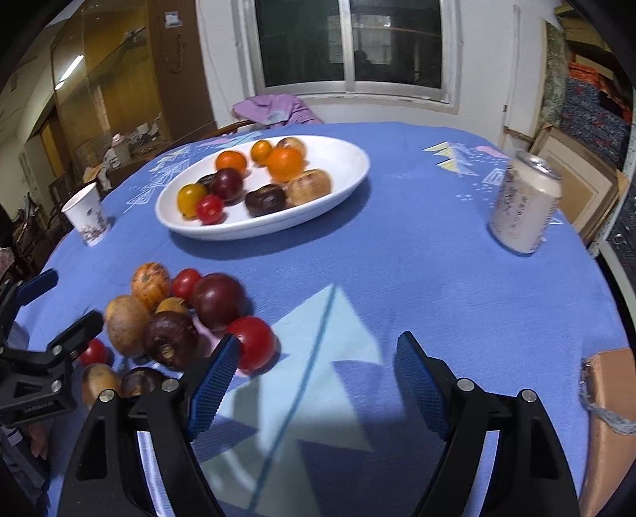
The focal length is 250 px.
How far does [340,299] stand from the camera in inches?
6.72

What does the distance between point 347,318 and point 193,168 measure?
30.9cm

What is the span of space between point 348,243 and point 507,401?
0.172m

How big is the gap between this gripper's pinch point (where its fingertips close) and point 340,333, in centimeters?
2.7

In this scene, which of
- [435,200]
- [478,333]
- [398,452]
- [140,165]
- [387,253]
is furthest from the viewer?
[140,165]

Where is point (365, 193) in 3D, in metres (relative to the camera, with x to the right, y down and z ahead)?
(0.052, -0.089, 0.266)

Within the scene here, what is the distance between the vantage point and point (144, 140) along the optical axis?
1.094m

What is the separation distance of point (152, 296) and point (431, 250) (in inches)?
9.25

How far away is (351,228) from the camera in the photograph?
0.224 metres

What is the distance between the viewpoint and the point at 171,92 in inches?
30.95

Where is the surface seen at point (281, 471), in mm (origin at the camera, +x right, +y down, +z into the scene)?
(-20, 105, 95)

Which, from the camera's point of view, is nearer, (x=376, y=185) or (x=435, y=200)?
(x=435, y=200)

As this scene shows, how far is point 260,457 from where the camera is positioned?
0.332 feet

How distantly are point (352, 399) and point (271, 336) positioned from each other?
0.059 meters

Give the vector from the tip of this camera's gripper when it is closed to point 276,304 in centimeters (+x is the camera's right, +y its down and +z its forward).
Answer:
(-3.2, -1.3, 4.3)

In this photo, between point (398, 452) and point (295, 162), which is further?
point (295, 162)

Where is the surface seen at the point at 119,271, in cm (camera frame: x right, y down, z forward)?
(-23.2, 0.0, 21.3)

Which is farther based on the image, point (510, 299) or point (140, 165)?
point (140, 165)

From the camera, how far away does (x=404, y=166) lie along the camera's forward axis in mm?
312

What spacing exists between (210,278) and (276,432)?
101mm

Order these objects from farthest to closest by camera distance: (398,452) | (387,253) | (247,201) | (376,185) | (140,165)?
(140,165) > (376,185) > (247,201) > (387,253) > (398,452)

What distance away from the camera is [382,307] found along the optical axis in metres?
0.164

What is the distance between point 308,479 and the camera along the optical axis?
92 millimetres

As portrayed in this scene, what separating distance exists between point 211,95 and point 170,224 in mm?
1431

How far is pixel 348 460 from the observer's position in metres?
0.098

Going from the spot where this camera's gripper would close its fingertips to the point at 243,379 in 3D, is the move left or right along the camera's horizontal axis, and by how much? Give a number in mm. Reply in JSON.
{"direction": "left", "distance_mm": 47}

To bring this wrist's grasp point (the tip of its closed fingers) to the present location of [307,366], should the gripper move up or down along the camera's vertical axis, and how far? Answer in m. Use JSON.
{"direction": "down", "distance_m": 0.021}
